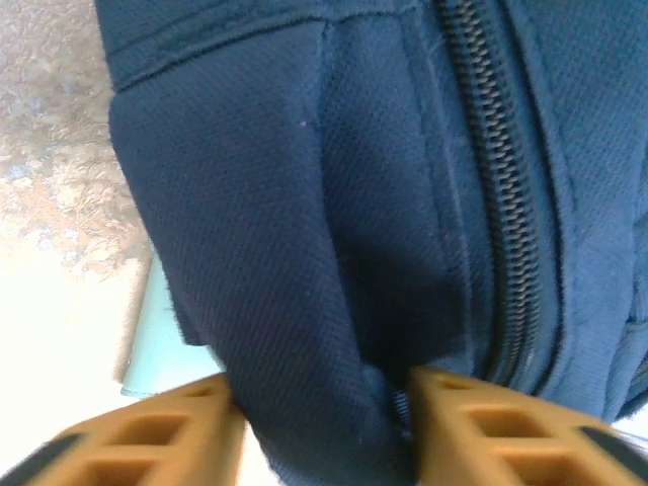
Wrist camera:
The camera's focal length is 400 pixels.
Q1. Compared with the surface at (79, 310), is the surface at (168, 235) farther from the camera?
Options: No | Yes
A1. No

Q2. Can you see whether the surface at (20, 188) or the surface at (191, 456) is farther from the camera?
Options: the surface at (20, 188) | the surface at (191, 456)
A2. the surface at (20, 188)

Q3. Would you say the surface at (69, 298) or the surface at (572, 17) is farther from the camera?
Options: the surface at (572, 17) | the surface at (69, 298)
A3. the surface at (69, 298)

